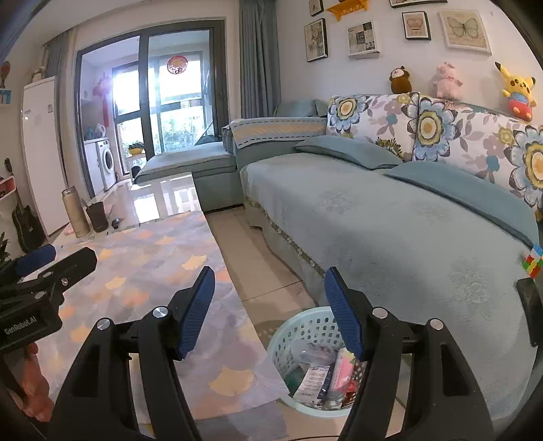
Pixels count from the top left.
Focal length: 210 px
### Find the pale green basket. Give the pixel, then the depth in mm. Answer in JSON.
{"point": [299, 334], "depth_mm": 447}

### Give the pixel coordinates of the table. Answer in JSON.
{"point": [143, 271]}

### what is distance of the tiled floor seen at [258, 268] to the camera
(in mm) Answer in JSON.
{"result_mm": 983}

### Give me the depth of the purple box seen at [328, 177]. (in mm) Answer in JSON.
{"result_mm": null}

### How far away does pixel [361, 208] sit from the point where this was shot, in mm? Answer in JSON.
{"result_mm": 542}

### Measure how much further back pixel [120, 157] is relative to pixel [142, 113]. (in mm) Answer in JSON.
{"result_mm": 1132}

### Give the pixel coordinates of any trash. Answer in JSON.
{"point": [322, 377]}

